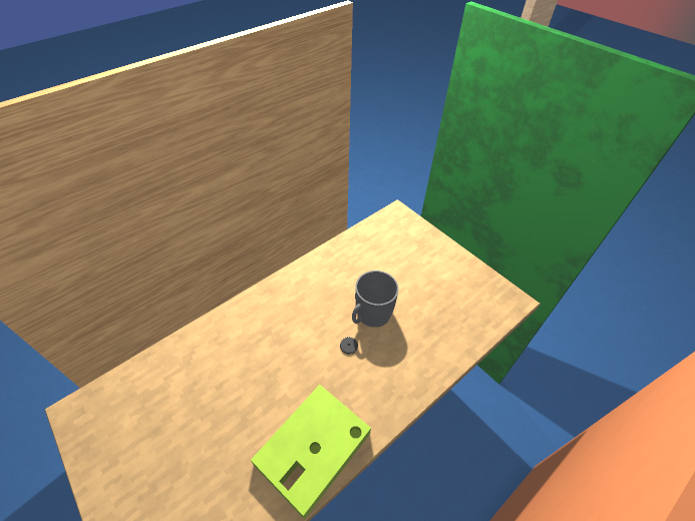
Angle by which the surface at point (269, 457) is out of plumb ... 90°
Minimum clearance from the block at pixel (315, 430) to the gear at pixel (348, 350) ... 103 mm
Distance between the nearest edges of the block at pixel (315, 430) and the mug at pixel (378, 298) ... 163 mm
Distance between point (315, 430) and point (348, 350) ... 200 mm
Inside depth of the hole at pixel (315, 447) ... 17 mm
